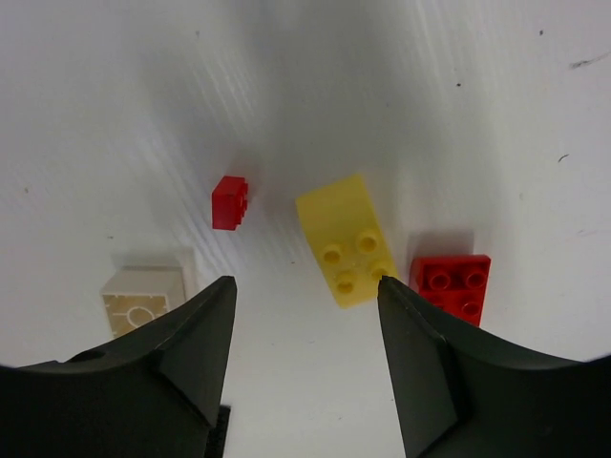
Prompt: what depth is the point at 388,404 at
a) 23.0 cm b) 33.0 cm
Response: a

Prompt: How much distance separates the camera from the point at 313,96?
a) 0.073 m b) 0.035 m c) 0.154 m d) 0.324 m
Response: c

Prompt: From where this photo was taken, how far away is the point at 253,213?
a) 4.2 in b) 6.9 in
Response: b

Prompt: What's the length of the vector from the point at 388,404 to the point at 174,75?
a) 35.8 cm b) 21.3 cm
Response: b

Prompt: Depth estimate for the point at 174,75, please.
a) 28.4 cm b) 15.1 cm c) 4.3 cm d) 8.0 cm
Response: b

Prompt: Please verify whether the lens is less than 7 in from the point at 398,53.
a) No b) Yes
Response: b

